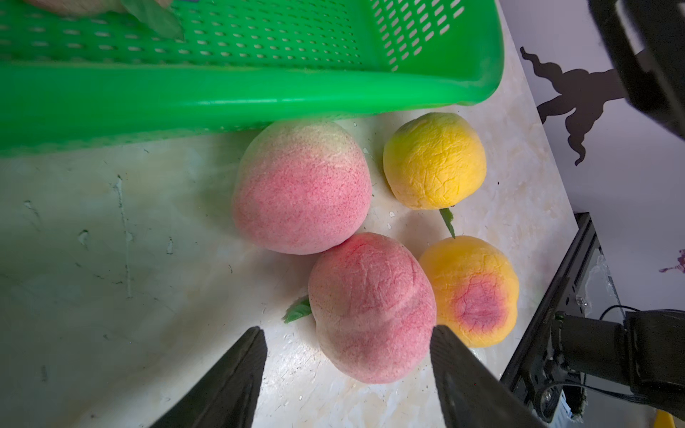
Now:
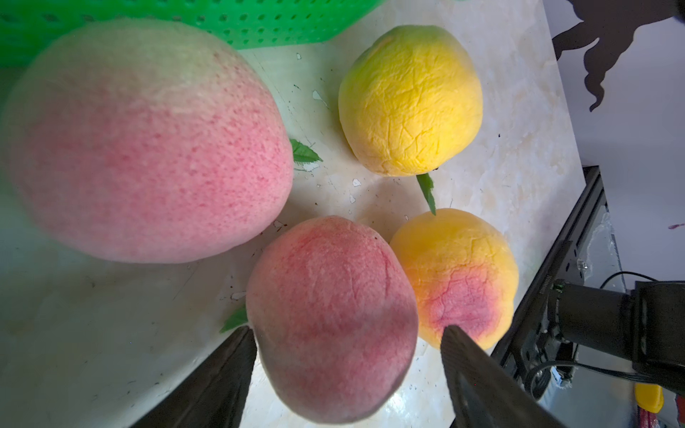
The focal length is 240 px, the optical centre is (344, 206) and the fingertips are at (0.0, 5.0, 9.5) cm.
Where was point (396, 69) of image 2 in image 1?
[431, 140]
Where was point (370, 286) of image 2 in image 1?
[403, 276]
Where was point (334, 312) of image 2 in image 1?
[381, 291]
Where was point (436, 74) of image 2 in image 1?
[456, 144]
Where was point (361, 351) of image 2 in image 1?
[400, 319]
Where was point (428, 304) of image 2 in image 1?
[453, 303]
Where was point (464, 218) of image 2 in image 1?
[476, 241]
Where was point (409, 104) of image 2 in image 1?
[440, 162]
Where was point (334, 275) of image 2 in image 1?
[379, 268]
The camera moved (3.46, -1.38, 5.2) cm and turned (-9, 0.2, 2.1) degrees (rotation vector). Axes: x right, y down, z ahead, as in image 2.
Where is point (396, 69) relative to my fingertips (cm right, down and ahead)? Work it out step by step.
Match in image 1: (431, 140)
Lens distortion: small
With the camera's turn undone = (431, 140) rotated by (9, -0.2, -2.1) degrees = (432, 94)
Shift in x = 432 − 396 = 36 px
Pixels from centre = 432 − 344 = 88 px
Depth = (focal length × move right − pixels from centre × move ahead) / shift = (240 × 3.46 − 88 × 5.2) / 36 = (830.4 − 457.6) / 36 = 372.8 / 36 = 10.4 cm
Right of the camera ≈ 2.2 cm
Down from the camera ≈ -5.6 cm
From the fingertips = (right, down, depth) − fingertips = (2.2, -5.6, 10.4) − (0.0, 5.0, 9.5) = (2.2, -10.6, 0.9) cm
Is that point where the fingertips would close? no
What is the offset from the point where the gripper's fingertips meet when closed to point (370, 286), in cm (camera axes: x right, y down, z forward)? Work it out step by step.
Match in image 1: (403, 276)
Lens distortion: small
With the camera's turn undone = (403, 276) rotated by (9, -0.2, -2.1) degrees = (402, 234)
Shift in y = 234 − 286 = -52 px
Pixels from centre = 234 − 206 = 28 px
Depth = (focal length × move down − pixels from centre × move ahead) / shift = (240 × (-1.38) − 28 × 5.2) / (-52) = (-331.2 − 145.6) / (-52) = -476.8 / (-52) = 9.2 cm
Right of the camera ≈ 1.0 cm
Down from the camera ≈ 2.9 cm
From the fingertips = (right, down, depth) − fingertips = (1.0, 2.9, 9.2) − (0.0, 5.0, 9.5) = (1.0, -2.1, -0.3) cm
Is that point where the fingertips would close? no
